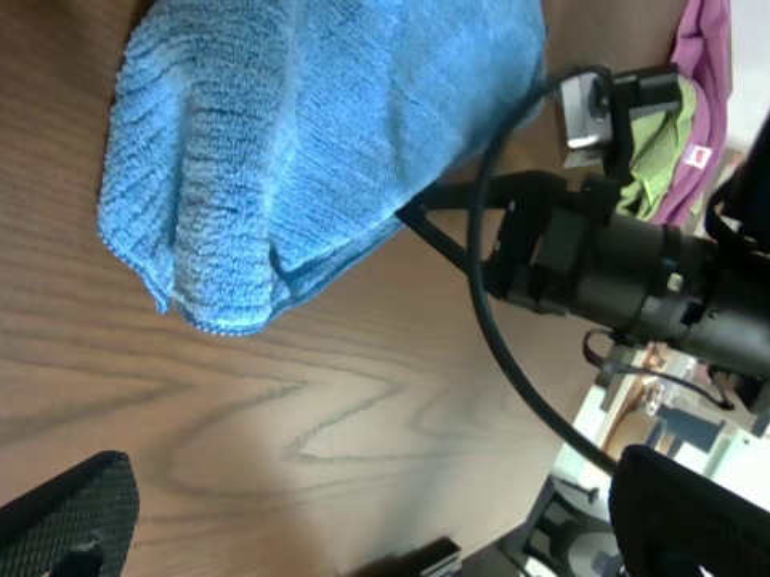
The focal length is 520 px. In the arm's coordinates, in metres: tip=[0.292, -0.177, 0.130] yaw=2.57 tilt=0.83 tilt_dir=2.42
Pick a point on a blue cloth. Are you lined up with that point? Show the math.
Blue cloth: pixel (225, 202)
Where the gripper would land if it went straight down: (59, 235)
Offset right in the picture ≈ 0.034 m
Offset up in the picture ≈ 0.016 m
Picture right, in the arm's axes = (cos(yaw), sin(yaw)) = (cos(2.57), sin(2.57)) = (-0.841, 0.541)
Picture up, in the arm's axes = (-sin(yaw), cos(yaw)) = (-0.541, -0.841)
Move = offset right * picture right + offset up * picture up = 0.034 * (-0.841, 0.541) + 0.016 * (-0.541, -0.841) = (-0.037, 0.005) m
Target = tip + move = (0.292, -0.177) + (-0.037, 0.005) = (0.255, -0.172) m
Distance to move = sqrt((-0.037)^2 + 0.005^2) = 0.037 m
Lined up (within 0.02 m)? 0.037 >= 0.02, so no
